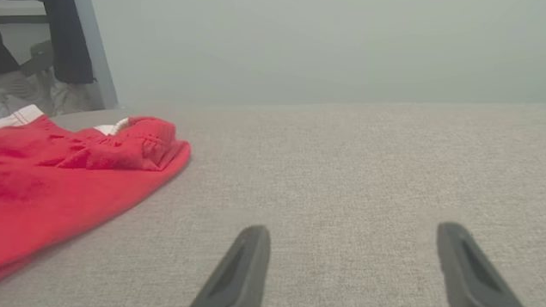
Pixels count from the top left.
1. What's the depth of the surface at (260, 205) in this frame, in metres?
0.307 metres
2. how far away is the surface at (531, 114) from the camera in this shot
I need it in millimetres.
427 millimetres
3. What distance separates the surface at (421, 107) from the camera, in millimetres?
463 millimetres
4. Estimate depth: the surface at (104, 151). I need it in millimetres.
323 millimetres
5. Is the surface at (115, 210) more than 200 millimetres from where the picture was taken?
yes
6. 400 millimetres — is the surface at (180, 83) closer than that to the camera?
no
